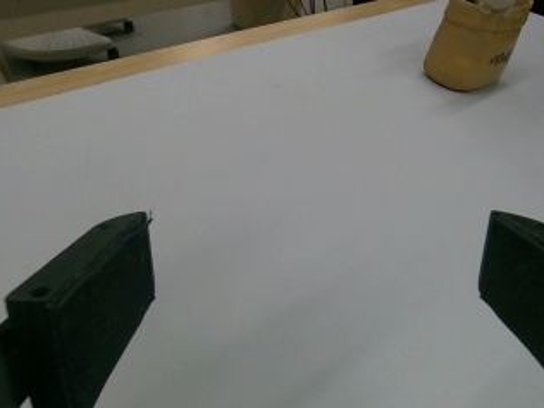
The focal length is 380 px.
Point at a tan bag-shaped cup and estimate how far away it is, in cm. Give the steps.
Location: (476, 38)
Edges: (441, 24), (510, 52)
Span in pixels = √((510 − 441)² + (52 − 24)²) = 74 px
Physical span ≈ 7.0 cm
Distance from the camera = focal length × physical span / span in pixels = 380 × 7.0 / 74 = 35.9 cm
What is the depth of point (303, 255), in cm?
22.8
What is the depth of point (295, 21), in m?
0.552
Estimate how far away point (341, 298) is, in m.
0.207
